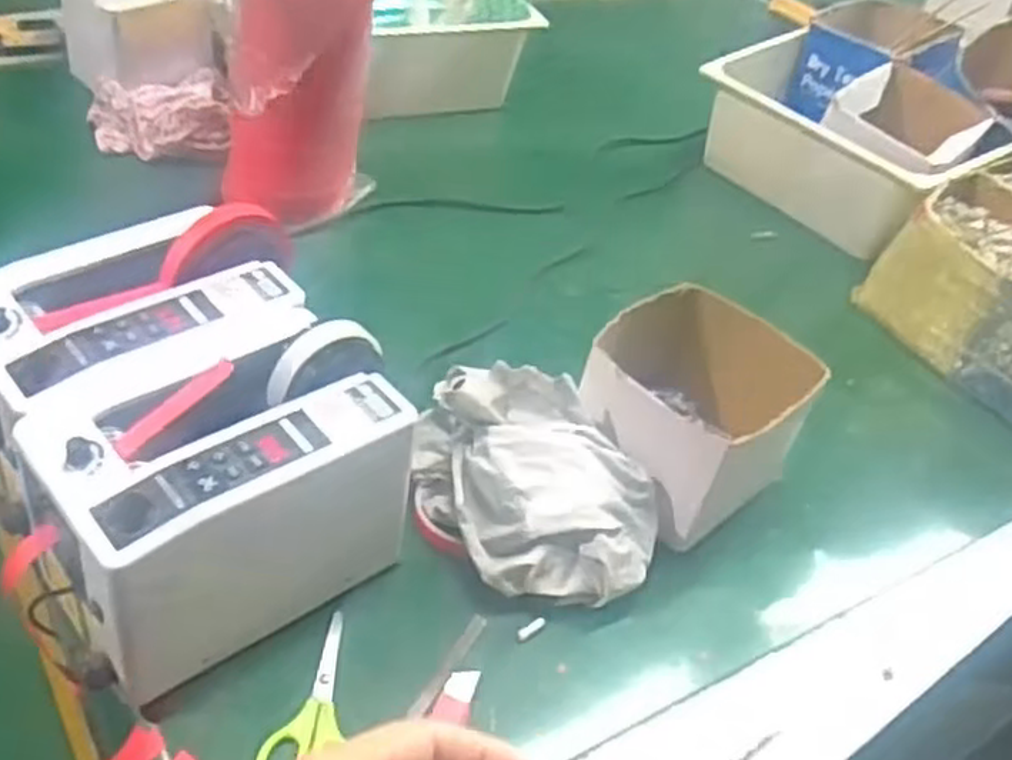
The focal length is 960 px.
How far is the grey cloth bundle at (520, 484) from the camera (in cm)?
68.7
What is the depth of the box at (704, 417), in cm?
72.8
